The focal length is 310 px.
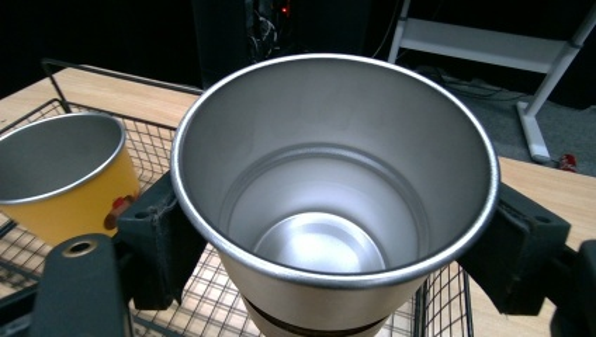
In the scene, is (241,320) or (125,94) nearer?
(241,320)

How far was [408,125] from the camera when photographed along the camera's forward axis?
0.305ft

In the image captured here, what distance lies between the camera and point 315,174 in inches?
4.67

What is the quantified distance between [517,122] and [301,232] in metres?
1.795

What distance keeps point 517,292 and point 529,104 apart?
1826 mm

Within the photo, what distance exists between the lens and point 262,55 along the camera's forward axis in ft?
5.476

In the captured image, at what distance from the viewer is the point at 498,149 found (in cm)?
136.9

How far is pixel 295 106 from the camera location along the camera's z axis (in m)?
0.098

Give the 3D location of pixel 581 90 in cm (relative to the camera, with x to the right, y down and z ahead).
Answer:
(149.0, -40.8, 159.5)

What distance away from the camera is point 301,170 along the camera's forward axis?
116 mm

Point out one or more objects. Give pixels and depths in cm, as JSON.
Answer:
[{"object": "steel cup", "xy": [335, 183], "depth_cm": 12.0}]

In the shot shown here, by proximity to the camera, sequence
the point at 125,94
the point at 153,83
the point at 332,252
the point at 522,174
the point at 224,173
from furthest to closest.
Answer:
the point at 125,94 → the point at 522,174 → the point at 153,83 → the point at 332,252 → the point at 224,173

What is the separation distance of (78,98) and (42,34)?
68.0 centimetres

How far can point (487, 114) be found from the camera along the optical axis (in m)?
1.568

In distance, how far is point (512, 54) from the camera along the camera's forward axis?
1.423 meters

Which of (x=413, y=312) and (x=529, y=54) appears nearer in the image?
(x=413, y=312)

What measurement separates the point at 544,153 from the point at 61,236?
1645 millimetres

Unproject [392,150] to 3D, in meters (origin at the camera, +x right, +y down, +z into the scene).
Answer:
(0.031, -0.006, 0.099)
